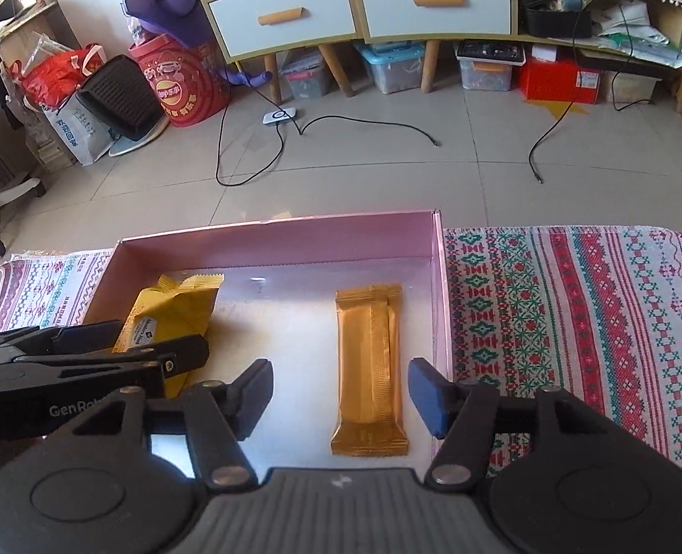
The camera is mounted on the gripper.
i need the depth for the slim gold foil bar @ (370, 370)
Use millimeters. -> 205 millimeters
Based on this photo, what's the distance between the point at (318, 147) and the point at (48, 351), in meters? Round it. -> 0.83 meters
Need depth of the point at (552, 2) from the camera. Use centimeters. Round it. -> 61 centimeters
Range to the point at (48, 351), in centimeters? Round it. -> 17 centimeters
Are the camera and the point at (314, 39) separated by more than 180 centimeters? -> no
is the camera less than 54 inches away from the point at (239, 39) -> yes
